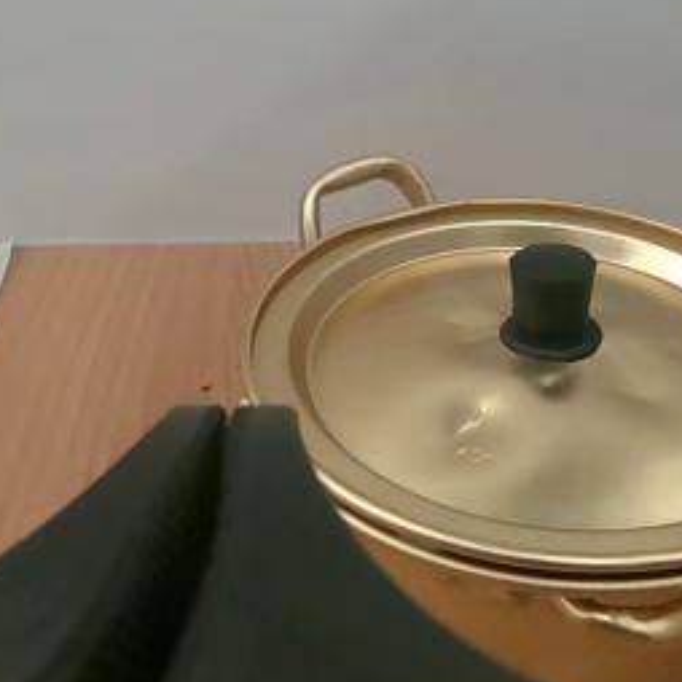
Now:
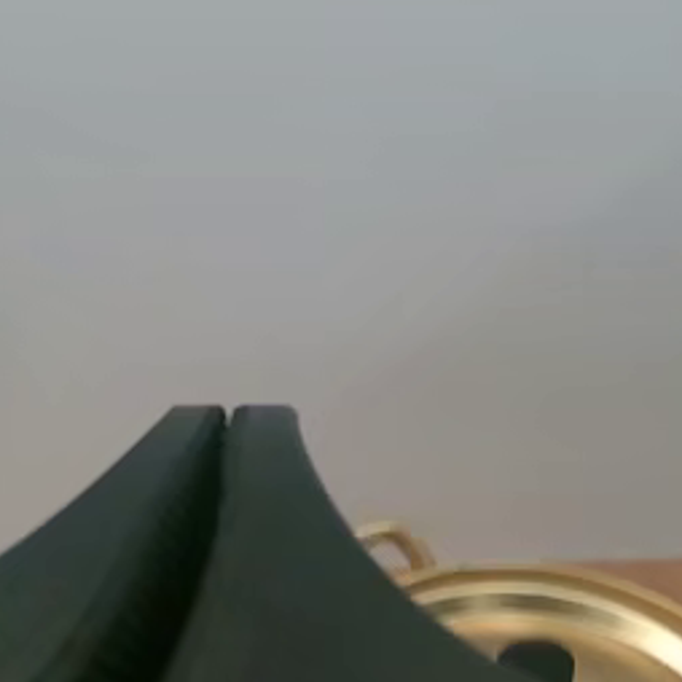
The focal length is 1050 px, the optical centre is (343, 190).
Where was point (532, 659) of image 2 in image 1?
[543, 265]
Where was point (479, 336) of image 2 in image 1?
out of view
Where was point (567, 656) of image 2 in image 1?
[590, 259]
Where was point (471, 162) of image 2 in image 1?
out of view
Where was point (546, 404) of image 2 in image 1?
[559, 62]
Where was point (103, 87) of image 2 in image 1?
out of view
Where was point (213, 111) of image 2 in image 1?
out of view
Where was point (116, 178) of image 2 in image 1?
out of view
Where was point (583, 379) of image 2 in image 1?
[602, 35]
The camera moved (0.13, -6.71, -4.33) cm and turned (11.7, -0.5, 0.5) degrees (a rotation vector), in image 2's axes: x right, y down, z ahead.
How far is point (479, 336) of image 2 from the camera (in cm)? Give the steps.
Match in image 1: out of view, so can't triangulate
Depth: about 50.5 cm
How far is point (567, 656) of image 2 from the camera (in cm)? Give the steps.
Match in image 1: (590, 259)
Lens distortion: small
With the camera's turn undone = (590, 259) rotated by (-11.7, 0.5, -0.5) degrees = (610, 478)
Disparity in y = 478 - 656 = -178 px
Pixels from centre = 478 - 190 = 288 px
Depth = (focal length * move down - pixels from centre * move ahead) / disparity = (1050 * (-6.71) - 288 * (-4.33)) / (-178) = (-7045.5 - (-1247.04)) / (-178) = -5798.46 / (-178) = 32.6 cm
